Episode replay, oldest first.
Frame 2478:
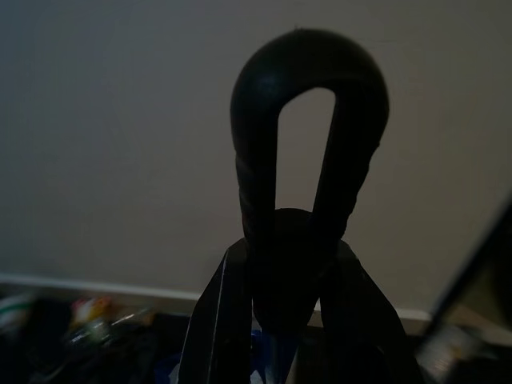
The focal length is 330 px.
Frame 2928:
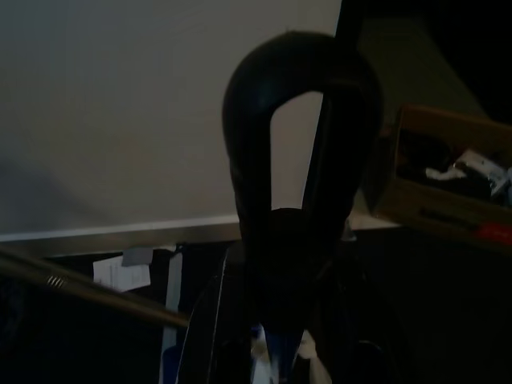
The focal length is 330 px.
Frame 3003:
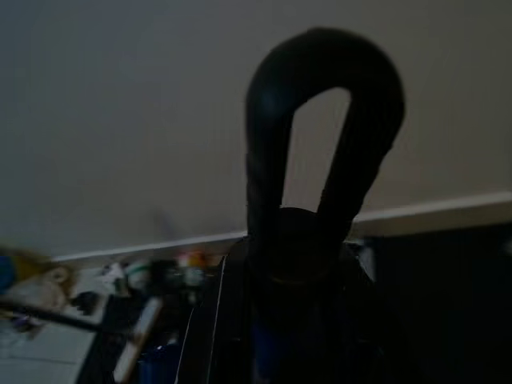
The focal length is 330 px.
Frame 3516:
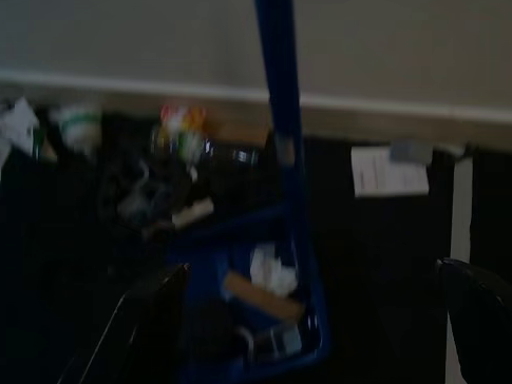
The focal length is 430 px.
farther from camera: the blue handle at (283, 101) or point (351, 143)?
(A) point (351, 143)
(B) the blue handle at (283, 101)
A
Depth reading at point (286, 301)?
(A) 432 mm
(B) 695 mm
B
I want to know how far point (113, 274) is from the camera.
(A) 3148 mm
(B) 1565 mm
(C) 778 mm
C
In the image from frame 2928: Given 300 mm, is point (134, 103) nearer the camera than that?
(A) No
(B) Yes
A
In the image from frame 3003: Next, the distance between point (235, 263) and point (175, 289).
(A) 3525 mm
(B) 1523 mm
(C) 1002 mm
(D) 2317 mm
C
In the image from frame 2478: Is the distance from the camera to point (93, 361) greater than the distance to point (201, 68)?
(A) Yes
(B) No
A
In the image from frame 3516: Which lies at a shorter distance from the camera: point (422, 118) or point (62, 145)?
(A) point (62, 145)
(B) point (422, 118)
B
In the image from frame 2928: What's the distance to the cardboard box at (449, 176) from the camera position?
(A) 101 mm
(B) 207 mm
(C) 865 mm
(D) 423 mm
C
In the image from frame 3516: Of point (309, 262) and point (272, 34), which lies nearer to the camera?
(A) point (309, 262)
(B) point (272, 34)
B
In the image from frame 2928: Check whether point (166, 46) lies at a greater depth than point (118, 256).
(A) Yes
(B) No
B
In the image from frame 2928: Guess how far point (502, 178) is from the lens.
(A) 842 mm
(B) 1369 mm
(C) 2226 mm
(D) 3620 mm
A
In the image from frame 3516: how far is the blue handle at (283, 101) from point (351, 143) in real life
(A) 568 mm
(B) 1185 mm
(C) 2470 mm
A
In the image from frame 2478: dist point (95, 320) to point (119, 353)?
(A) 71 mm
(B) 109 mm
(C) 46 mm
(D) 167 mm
B
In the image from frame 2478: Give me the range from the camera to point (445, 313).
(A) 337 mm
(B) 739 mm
B
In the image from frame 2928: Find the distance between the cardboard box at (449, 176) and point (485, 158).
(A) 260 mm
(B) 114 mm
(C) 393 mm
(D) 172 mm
B
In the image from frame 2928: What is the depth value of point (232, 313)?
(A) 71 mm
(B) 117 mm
A
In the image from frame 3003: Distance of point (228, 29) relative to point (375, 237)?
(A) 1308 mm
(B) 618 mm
B
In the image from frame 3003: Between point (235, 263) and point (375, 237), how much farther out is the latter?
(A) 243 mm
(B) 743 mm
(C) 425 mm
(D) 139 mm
B
